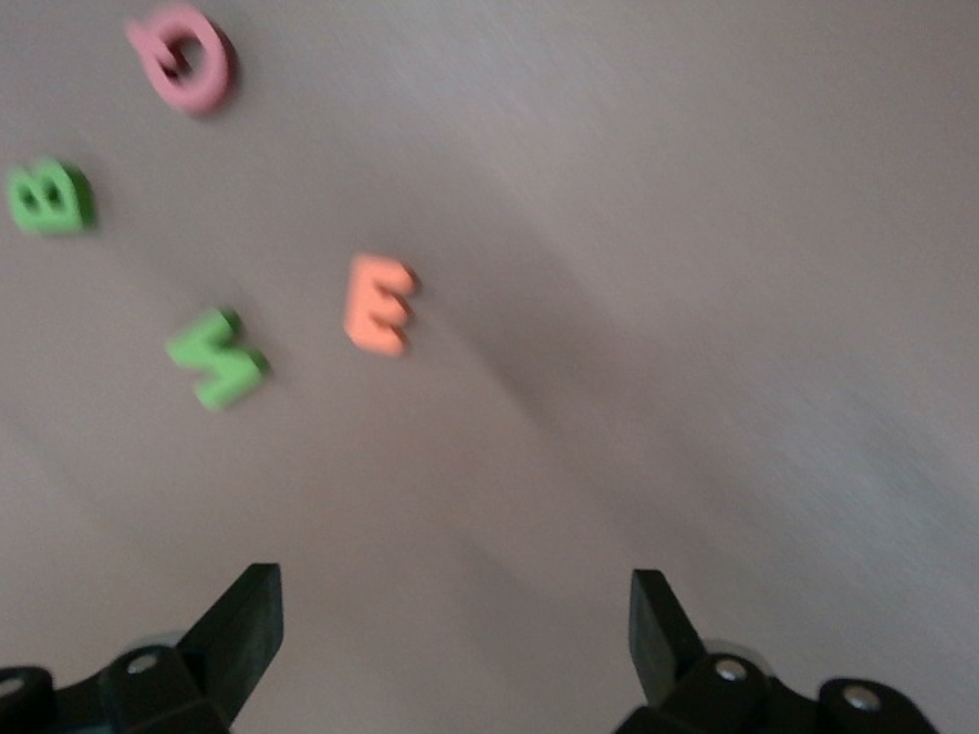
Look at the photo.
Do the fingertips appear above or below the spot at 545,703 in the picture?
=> Above
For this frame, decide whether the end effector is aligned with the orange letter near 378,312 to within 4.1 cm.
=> Nope
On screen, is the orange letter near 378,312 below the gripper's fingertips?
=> Nope
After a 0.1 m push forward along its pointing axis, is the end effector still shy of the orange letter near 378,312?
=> Nope
